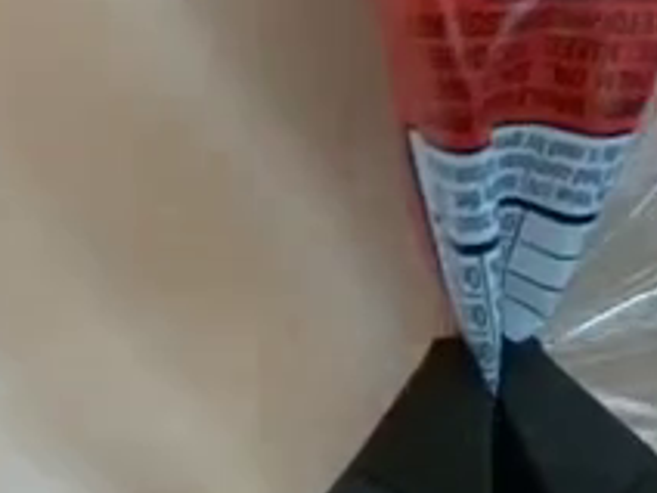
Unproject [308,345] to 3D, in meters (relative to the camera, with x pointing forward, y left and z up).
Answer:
(0.123, 0.002, -0.012)

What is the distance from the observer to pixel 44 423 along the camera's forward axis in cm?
12.2

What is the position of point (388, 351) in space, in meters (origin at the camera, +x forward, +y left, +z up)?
(0.125, -0.008, -0.013)

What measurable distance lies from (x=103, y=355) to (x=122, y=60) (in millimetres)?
35

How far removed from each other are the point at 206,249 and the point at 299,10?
0.097ft

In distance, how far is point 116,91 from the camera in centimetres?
11.1

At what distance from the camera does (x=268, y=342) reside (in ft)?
0.402

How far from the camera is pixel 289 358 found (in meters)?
0.124

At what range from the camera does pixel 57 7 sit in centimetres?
10.8

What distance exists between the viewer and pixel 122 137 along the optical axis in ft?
0.371

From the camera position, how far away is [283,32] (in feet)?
0.367

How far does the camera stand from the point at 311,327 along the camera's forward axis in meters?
0.123

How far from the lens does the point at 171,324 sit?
0.394ft

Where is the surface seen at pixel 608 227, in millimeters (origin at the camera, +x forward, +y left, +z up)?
(131, -37, 3)

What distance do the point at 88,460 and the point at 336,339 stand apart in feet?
0.110

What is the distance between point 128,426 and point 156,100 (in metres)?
0.040
